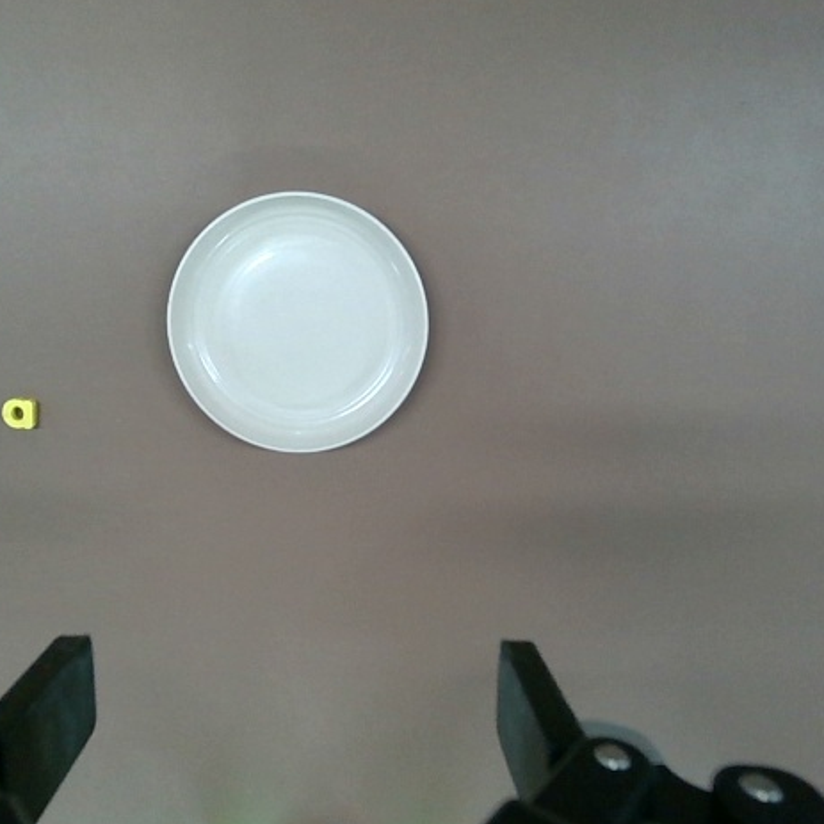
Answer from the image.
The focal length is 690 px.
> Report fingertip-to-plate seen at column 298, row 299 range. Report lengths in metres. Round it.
0.40 m.
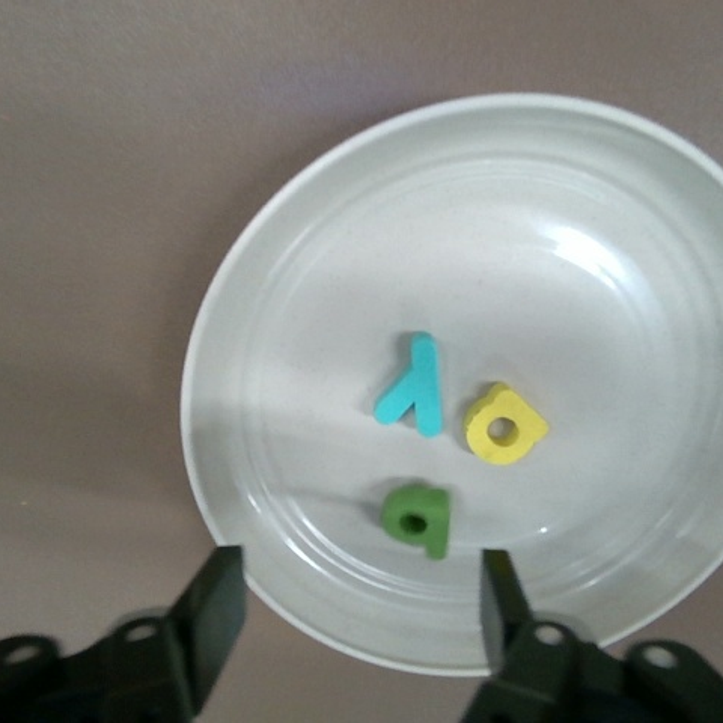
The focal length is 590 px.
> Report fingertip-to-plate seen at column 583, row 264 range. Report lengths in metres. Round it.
0.12 m.
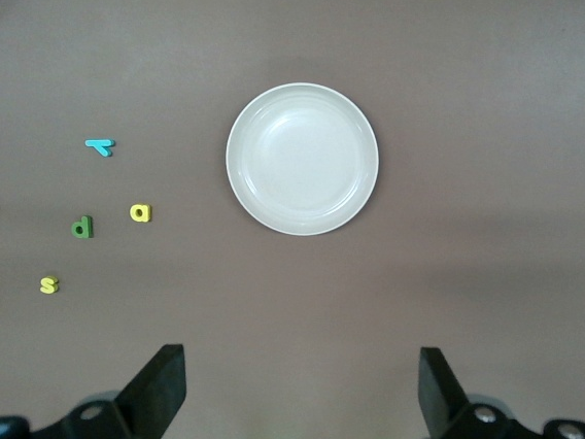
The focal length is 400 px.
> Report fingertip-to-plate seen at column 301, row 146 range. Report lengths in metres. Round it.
0.40 m.
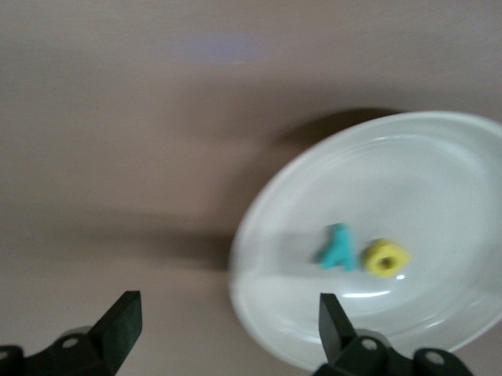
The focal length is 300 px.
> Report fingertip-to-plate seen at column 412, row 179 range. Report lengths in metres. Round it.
0.13 m.
